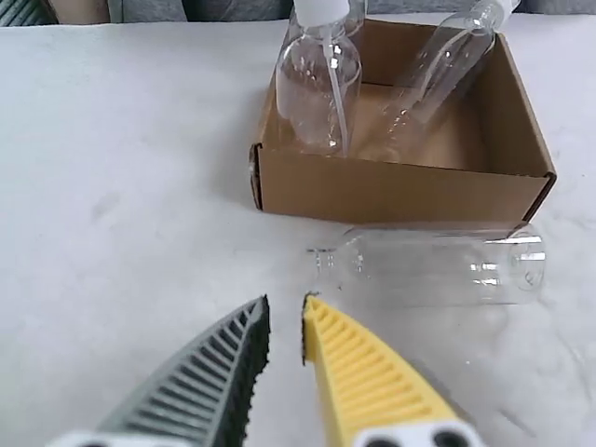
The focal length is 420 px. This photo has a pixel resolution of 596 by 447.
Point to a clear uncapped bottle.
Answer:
[433,266]

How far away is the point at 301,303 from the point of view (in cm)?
20.9

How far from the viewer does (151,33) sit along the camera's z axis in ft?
1.240

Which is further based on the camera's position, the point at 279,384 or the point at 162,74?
the point at 162,74

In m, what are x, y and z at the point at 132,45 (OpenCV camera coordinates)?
(-0.143, -0.155, 0.363)

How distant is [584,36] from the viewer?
39.3 centimetres

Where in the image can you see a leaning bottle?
(445, 70)

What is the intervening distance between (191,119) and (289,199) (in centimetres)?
11.6

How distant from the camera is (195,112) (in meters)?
0.304

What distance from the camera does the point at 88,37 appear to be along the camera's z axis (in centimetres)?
37.1

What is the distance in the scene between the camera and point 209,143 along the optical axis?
282mm

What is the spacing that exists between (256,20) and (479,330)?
362mm

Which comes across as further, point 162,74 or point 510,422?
point 162,74

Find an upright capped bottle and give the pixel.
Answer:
(318, 79)

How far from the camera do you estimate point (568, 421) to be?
17.6 centimetres

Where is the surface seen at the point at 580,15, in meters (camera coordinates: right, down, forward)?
(0.285, -0.212, 0.422)

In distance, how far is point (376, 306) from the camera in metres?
0.207

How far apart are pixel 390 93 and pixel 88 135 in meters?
0.220

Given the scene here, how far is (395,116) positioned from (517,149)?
0.301ft

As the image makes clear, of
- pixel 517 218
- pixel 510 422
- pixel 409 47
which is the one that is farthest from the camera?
pixel 409 47

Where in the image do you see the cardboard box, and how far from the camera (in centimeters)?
(392, 192), 21.7 centimeters
